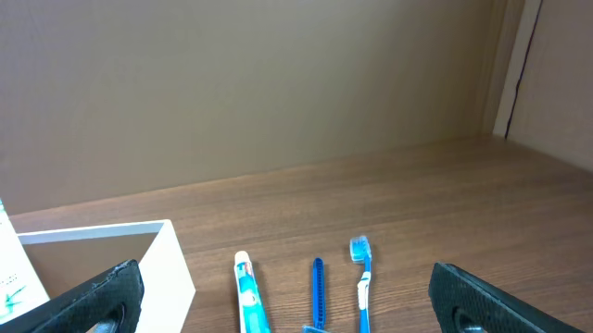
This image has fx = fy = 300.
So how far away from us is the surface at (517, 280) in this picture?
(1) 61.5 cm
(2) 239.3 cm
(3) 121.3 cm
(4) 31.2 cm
4
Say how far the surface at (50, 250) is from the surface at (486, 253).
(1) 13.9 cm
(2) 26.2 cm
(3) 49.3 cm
3
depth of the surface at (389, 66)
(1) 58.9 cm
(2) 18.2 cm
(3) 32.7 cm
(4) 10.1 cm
1
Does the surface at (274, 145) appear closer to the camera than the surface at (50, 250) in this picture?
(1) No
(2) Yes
1
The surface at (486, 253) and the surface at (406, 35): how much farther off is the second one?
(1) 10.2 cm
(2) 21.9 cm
2
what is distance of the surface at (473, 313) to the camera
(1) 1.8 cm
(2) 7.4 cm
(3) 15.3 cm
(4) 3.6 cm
2
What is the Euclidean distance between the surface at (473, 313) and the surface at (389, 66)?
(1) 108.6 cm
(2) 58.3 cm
2
